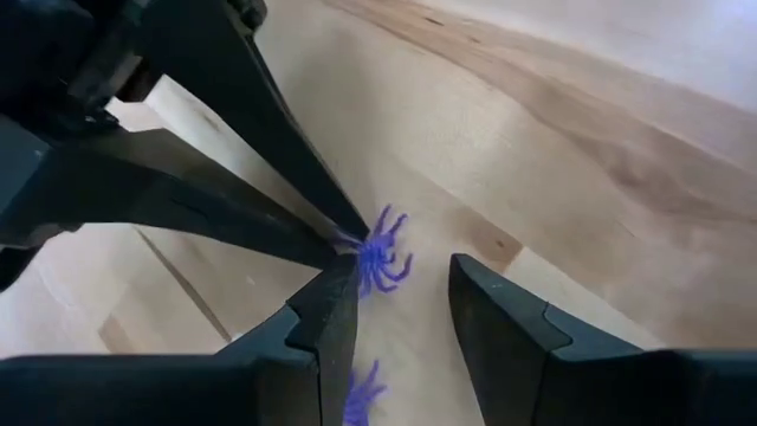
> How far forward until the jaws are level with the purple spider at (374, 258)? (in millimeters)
It's 11mm.
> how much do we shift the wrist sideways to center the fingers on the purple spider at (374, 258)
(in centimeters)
For the purple spider at (374, 258): 1.1cm to the left.
